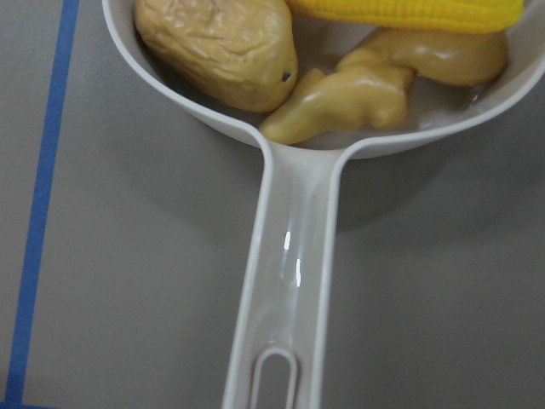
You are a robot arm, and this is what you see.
Query: From the viewpoint of this shot, is the surface at column 172, row 395 under 30 cm away? Reply YES or NO.
Result: YES
Query: Range to the surface at column 115, row 169 (centimeters)? Digits only.
Result: 22.6
Query: How far does the camera sit from the surface at column 414, row 175 (centimeters)? Digits only.
Result: 22.0
